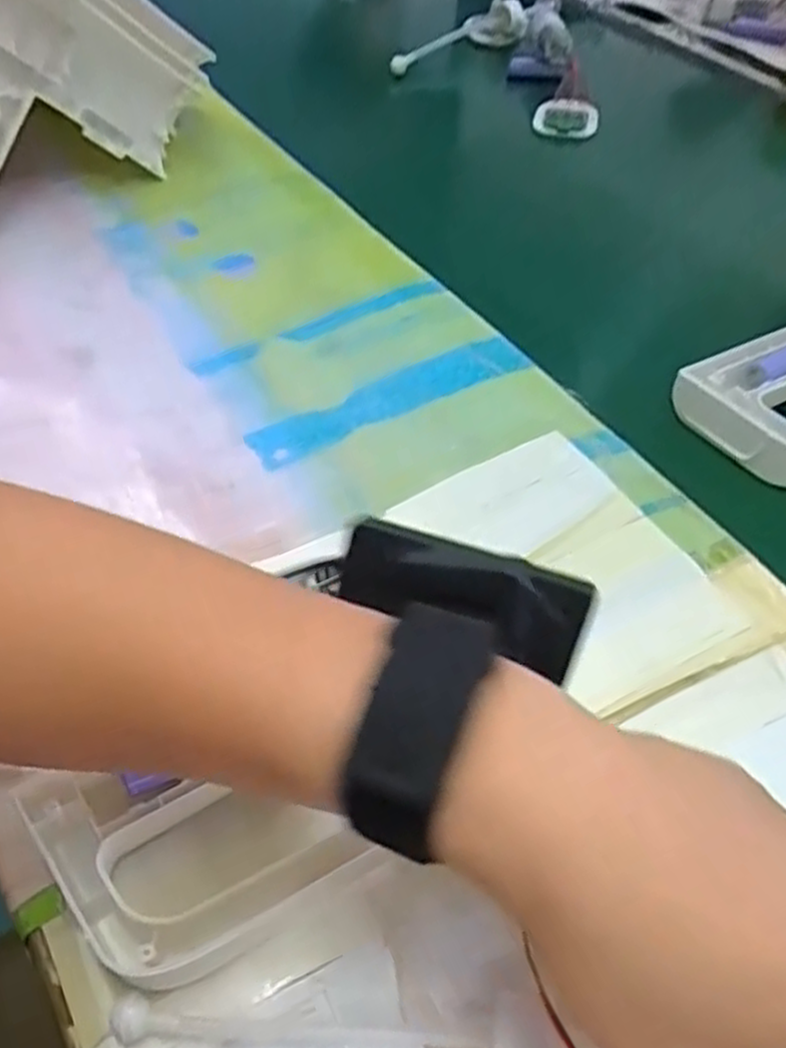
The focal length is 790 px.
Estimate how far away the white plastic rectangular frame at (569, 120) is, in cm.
64.7
